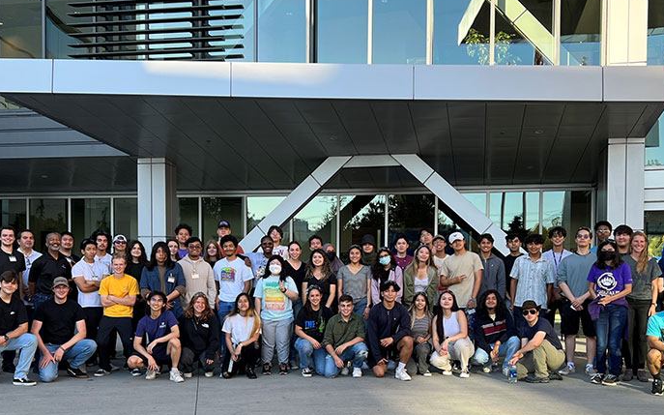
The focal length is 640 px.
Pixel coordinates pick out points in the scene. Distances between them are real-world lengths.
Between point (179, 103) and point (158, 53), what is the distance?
138 inches

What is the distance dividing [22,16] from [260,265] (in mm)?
9869

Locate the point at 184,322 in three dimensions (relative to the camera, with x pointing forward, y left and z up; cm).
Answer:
(766, 178, -139)

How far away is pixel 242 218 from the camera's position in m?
17.9

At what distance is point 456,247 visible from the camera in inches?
336

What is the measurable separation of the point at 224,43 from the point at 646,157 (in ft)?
26.0

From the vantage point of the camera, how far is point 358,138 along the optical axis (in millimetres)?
10961

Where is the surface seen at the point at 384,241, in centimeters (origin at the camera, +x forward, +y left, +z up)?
(1689, -137, -90)

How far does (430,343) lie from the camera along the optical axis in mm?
7776

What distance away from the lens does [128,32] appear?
38.3ft

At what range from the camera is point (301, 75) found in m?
8.50

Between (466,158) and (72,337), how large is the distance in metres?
8.27

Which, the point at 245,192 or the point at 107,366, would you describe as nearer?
the point at 107,366

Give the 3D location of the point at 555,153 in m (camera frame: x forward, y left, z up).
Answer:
(12.28, -4.24, 1.02)

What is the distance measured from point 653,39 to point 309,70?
279 inches

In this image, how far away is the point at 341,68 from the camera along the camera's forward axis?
334 inches

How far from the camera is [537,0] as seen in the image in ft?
37.5

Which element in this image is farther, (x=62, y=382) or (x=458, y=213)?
(x=458, y=213)

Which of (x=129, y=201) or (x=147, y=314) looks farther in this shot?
(x=129, y=201)

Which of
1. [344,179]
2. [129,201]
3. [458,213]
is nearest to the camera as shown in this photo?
[458,213]

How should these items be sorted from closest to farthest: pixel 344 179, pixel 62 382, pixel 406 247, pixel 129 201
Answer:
pixel 62 382, pixel 406 247, pixel 344 179, pixel 129 201

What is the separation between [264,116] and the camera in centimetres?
954

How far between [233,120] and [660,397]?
665 centimetres
